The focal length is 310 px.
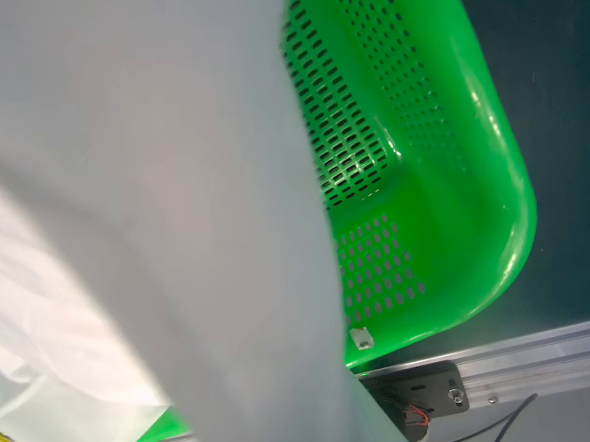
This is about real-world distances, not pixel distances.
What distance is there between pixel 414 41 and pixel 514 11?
119mm

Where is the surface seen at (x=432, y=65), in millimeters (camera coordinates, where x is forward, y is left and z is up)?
(127, -57, 60)

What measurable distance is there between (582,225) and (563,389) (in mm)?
192

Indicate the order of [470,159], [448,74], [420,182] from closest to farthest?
[448,74] < [470,159] < [420,182]

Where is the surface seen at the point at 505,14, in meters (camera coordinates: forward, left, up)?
(0.192, -0.131, 0.121)

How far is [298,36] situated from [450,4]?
4.29 inches

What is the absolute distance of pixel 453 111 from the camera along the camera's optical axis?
0.134 meters

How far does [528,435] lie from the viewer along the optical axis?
0.392m

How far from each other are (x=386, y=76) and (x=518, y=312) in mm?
254

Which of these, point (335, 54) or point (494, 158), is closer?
point (494, 158)

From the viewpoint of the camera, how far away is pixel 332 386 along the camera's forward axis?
7.8 cm

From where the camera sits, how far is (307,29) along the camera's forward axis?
19.6 cm

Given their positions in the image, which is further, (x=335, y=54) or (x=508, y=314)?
(x=508, y=314)

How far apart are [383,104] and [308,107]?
5.1cm

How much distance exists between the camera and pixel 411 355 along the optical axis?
0.340m

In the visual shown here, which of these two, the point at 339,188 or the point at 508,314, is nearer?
the point at 339,188

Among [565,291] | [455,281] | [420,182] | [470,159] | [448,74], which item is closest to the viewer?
[448,74]

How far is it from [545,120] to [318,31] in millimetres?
170

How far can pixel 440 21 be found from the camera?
115 millimetres

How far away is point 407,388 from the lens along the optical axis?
0.369m

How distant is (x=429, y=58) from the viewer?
0.416 ft

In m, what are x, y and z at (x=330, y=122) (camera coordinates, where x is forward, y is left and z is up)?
(0.225, -0.026, 0.068)

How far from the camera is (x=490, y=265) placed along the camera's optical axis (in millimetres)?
165
